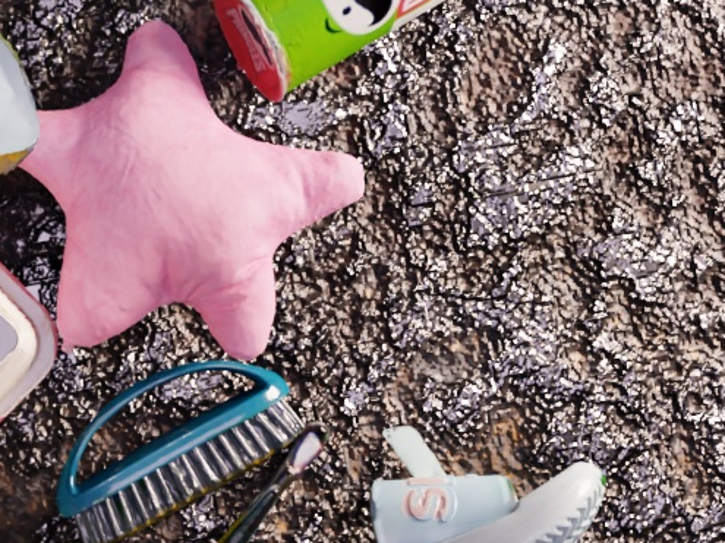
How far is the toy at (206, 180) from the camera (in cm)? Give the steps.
Edges: (226, 123), (65, 348)
True size ≈ 14.8 cm
Size in pixels = √((226 − 65)² + (348 − 123)²) = 277 px
Focal length ≈ 1340 px
Distance from the camera = focal length × true size / size in pixels = 1340 × 14.8 / 277 = 71.6 cm
